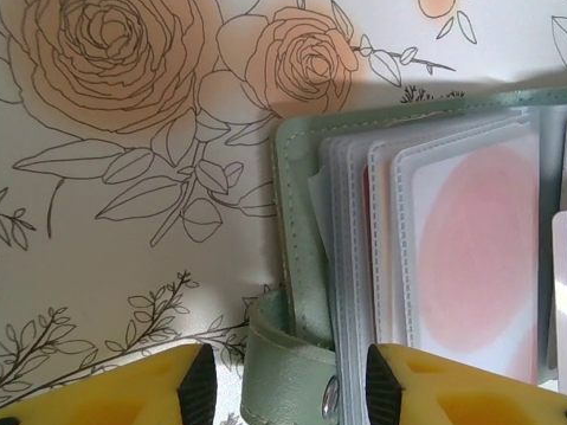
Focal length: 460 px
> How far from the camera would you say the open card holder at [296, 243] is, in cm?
11.3 cm
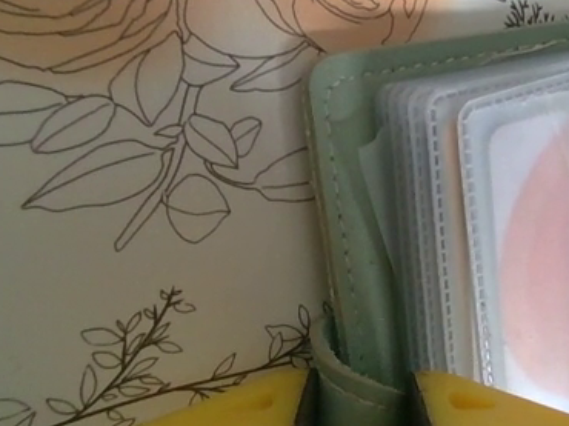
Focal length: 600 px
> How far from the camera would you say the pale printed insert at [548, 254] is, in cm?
9.1 cm
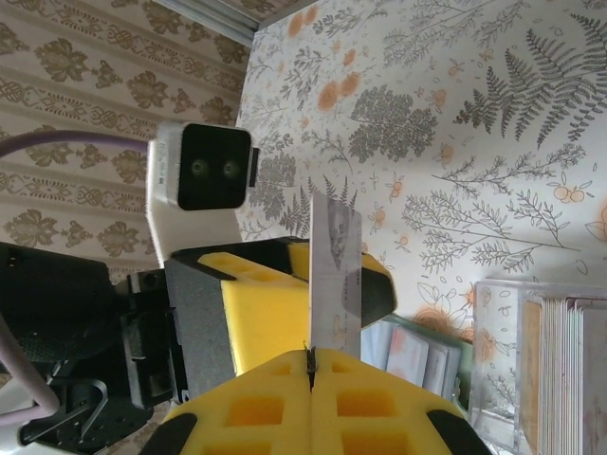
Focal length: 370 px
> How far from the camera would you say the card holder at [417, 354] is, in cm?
30.8 cm
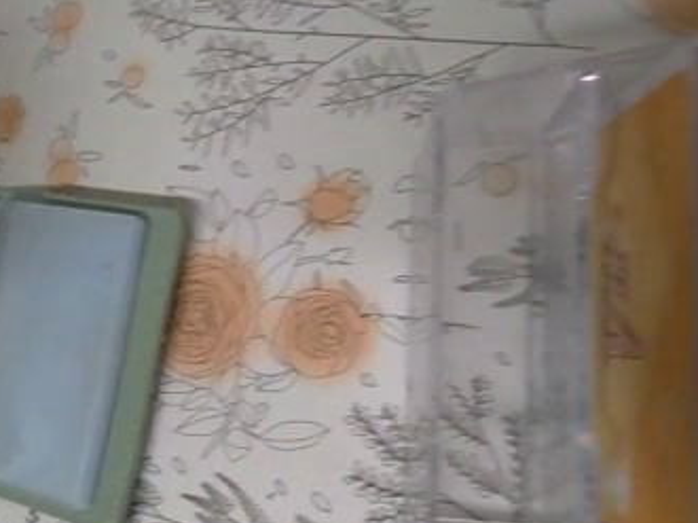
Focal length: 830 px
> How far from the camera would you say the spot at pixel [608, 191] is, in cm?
17.6 cm
